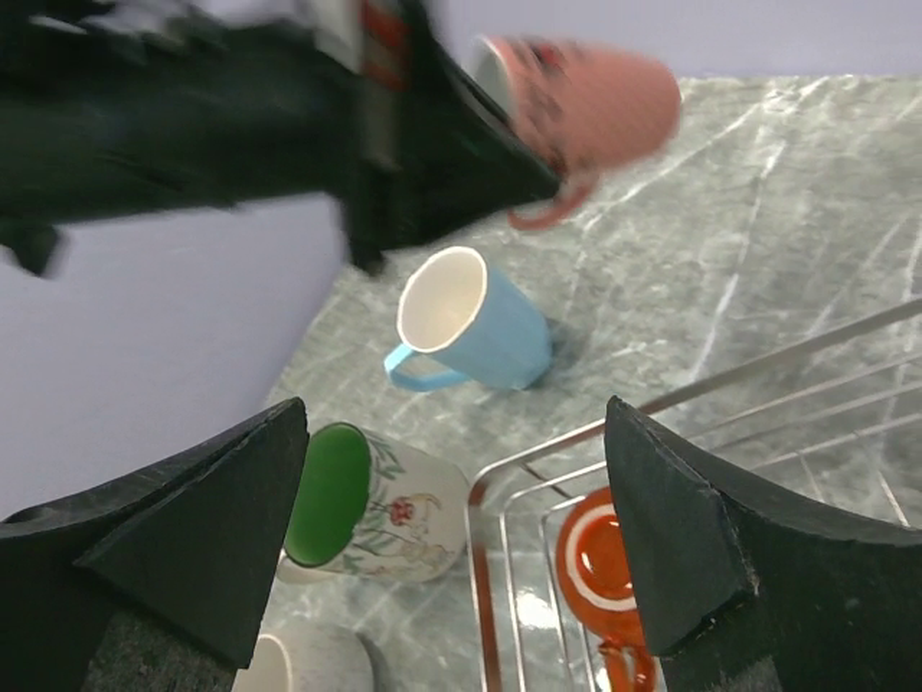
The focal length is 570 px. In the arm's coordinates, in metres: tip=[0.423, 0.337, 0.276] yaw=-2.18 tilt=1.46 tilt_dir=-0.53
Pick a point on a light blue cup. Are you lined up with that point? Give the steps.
Light blue cup: at (497, 346)
Where the gripper would land if it went straight down: (738, 565)
Error right in the image ≈ -0.108 m
Error up in the image ≈ 0.146 m
Image right, in the arm's axes = (cos(yaw), sin(yaw)) = (cos(-2.18), sin(-2.18)) = (-0.572, -0.820)
Image up, in the arm's axes = (-sin(yaw), cos(yaw)) = (0.820, -0.572)
Move = error right × image right + error up × image up = -0.108 × (-0.572, -0.820) + 0.146 × (0.820, -0.572) = (0.181, 0.005) m
Target = tip + move = (0.423, 0.337) + (0.181, 0.005) = (0.604, 0.342) m
Length of the move = √(0.181² + 0.005²) = 0.181 m
Lined up (within 0.02 m)? 0.181 ≥ 0.02, so no
